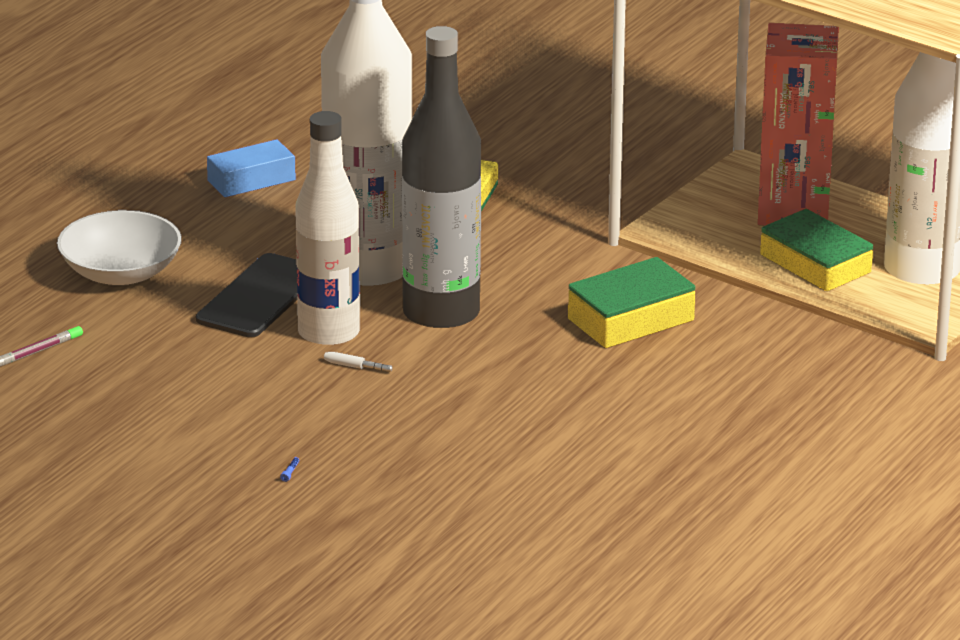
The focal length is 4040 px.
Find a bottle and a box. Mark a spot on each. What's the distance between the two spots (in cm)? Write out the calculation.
Bottle: at (327, 240), depth ≈ 384.5 cm
Box: at (797, 120), depth ≈ 402.8 cm
Difference in the image plane ≈ 47.8 cm
Depth difference = 402.8 - 384.5 = 18.3 cm
Total distance = √(difference in the image plane² + depth difference²) = √(47.8² + 18.3²) = 51.2 cm
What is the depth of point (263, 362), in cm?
387.4
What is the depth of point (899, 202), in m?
3.96
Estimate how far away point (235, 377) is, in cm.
385.0
